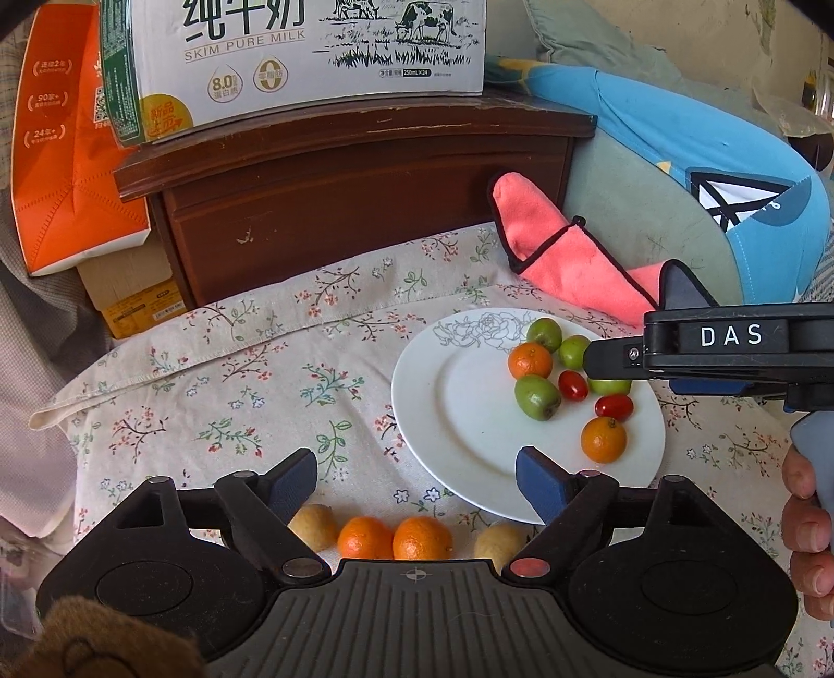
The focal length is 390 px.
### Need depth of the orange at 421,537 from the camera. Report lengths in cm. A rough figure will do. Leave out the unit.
18

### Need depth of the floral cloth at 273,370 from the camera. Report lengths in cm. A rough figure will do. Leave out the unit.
30

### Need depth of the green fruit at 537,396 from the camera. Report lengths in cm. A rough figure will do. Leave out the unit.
25

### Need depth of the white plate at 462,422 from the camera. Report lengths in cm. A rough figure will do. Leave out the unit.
26

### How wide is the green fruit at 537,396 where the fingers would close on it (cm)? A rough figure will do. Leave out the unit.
3

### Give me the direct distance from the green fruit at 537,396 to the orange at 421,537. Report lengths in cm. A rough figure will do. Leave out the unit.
12

